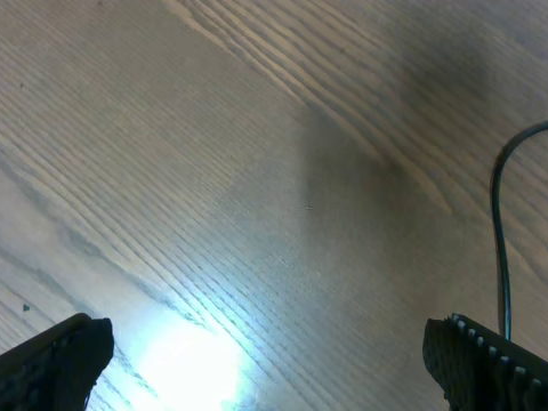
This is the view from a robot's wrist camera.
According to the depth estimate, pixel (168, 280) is 29 centimetres from the camera.
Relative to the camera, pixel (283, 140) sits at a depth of 29 centimetres.
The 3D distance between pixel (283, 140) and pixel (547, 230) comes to 21 centimetres.
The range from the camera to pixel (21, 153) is 30 centimetres.
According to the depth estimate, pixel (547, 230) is 28 centimetres from the camera.
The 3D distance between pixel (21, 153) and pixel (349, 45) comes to 28 centimetres.
